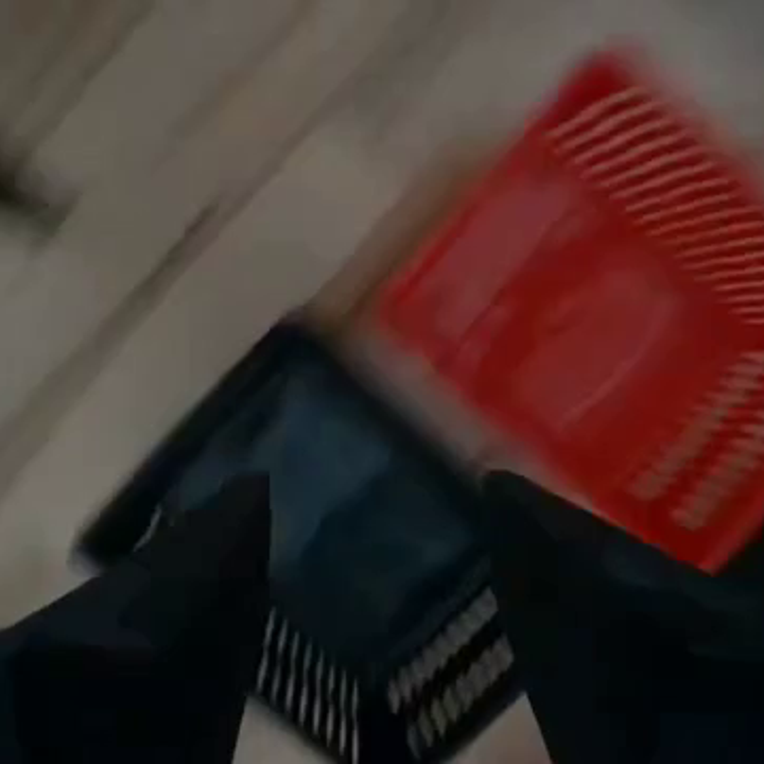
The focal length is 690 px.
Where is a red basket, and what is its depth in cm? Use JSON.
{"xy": [620, 304], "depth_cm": 28.0}
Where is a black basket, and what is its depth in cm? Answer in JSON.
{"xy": [389, 680], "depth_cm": 30.0}
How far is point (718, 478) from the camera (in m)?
0.263
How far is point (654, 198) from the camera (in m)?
0.259
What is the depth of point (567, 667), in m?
0.079
